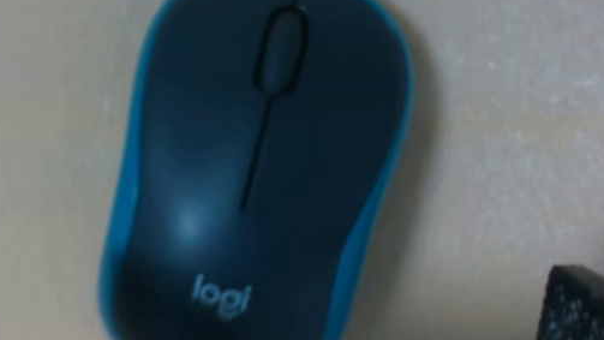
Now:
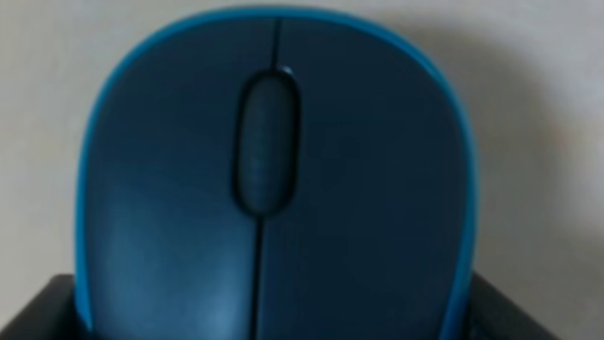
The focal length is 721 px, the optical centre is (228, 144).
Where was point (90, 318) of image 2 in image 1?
moved
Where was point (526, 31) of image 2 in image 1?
[508, 25]
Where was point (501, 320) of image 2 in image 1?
on the gripper
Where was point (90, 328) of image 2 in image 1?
moved
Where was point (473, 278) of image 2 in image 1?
on the gripper
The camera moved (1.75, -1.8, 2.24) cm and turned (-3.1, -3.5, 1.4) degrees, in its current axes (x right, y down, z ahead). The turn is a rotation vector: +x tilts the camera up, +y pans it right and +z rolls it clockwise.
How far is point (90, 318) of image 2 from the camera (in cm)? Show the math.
In image 1: it moved, so can't triangulate
Depth ≈ 10.2 cm
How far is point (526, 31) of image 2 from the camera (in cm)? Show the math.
In image 1: (508, 25)
Lens distortion: small
With the camera's turn undone = (508, 25) rotated by (3.1, 3.5, -1.4) degrees = (560, -27)
Shift in y = -27 - 31 = -58 px
Pixels from centre = -27 - 144 = -171 px
Depth = (focal length * move down - pixels from centre * move ahead) / shift = (721 * (-1.8) - (-171) * 2.24) / (-58) = (-1297.8 - (-383.04)) / (-58) = -914.76 / (-58) = 15.8 cm
